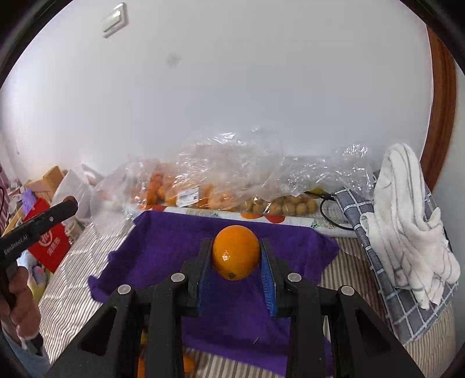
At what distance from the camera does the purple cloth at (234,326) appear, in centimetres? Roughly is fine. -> 19 cm
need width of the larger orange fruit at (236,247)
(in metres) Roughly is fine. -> 0.03 m
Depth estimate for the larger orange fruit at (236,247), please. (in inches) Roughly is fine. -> 4 in
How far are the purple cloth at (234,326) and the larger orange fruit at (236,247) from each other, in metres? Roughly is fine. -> 0.16 m
